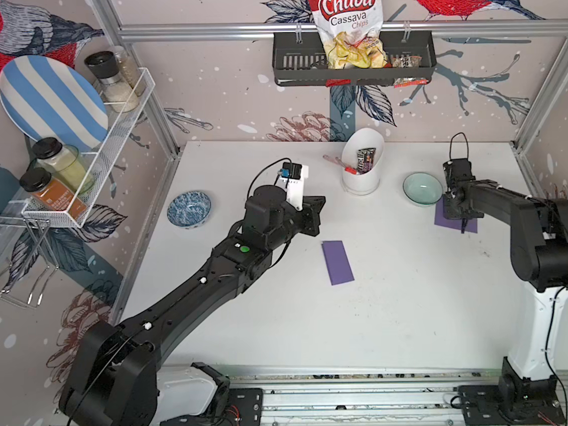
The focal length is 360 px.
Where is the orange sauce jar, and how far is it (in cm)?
(54, 194), 62.5 cm
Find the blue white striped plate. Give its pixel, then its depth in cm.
(63, 106), 74.6 cm
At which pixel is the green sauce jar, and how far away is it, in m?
(65, 163), 0.658 m
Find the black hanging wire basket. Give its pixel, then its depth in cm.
(299, 58), 96.1 cm
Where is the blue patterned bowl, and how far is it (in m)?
(190, 209), 1.066 m
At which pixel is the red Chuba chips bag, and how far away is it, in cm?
(347, 4), 81.5 cm
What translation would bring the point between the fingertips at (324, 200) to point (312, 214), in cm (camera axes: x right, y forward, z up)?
-2.3, -10.7, -2.1
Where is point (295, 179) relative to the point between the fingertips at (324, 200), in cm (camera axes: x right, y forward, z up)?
-5.5, -10.4, 4.7
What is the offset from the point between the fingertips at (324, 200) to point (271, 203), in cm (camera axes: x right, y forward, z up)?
-8.7, -20.1, 0.8
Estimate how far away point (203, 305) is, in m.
0.624
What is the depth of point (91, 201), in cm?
70.0
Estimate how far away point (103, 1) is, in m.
0.872
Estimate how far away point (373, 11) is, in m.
0.841
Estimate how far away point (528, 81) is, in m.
1.112
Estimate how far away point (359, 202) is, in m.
1.088
